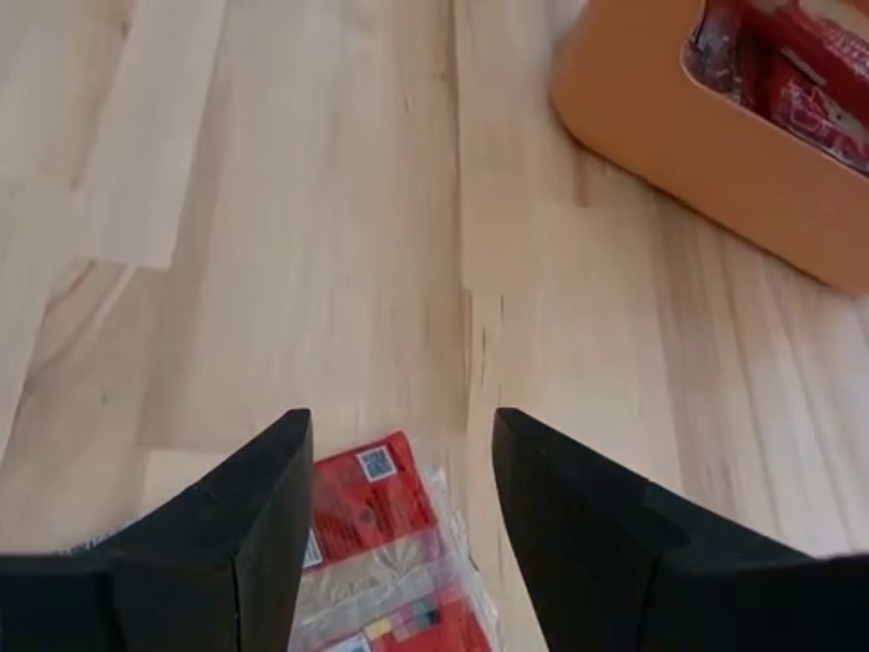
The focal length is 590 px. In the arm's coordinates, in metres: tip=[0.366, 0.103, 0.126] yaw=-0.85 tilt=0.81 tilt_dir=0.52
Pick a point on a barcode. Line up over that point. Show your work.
Barcode: at (377, 460)
Going straight down, the gripper lands at: (306, 519)
Offset right in the picture ≈ 0.030 m
Offset up in the picture ≈ 0.025 m
Picture right, in the arm's axes = (cos(yaw), sin(yaw)) = (cos(-0.85), sin(-0.85)) = (0.660, -0.751)
Picture up, in the arm's axes = (-sin(yaw), cos(yaw)) = (0.751, 0.660)
Move = offset right × picture right + offset up × picture up = 0.030 × (0.660, -0.751) + 0.025 × (0.751, 0.660) = (0.039, -0.006) m
New position = tip + move = (0.366, 0.103) + (0.039, -0.006) = (0.405, 0.097) m
Length of the move = √(0.039² + (-0.006)²) = 0.039 m
Already lined up (within 0.02 m)? 0.039 ≥ 0.02, so no
